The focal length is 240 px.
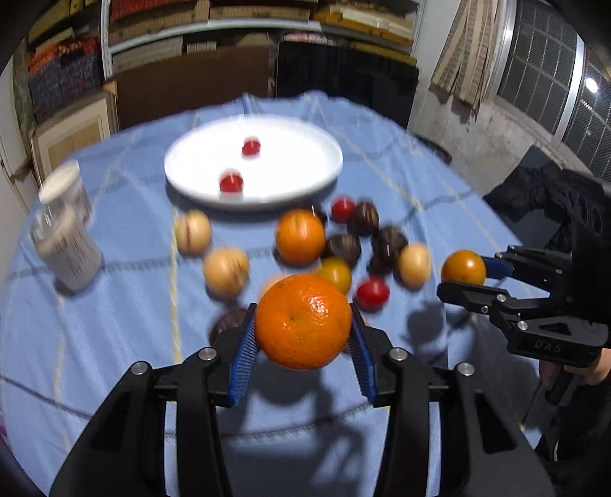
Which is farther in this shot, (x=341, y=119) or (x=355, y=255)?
(x=341, y=119)

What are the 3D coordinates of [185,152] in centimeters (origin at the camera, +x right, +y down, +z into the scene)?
(-18.1, -15.5, 31.0)

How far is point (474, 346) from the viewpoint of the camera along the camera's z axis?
185mm

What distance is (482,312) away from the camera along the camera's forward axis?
11.7 cm

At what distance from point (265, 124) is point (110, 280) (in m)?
0.358

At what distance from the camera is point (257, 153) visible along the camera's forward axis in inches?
13.17

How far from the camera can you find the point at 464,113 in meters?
1.026

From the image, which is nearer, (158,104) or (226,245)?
(226,245)

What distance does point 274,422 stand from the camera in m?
0.140

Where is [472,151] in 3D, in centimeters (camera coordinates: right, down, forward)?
(108.3, -63.8, 109.8)

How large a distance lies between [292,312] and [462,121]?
5.483 feet

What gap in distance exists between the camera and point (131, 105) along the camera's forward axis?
0.783 meters

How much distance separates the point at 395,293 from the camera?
223mm

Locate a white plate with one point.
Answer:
[306, 180]

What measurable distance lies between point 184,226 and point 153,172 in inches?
7.50

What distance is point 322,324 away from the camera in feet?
0.309

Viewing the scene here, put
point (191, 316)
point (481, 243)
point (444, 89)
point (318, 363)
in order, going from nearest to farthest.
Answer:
point (318, 363), point (191, 316), point (481, 243), point (444, 89)

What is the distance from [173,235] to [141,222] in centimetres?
5.7
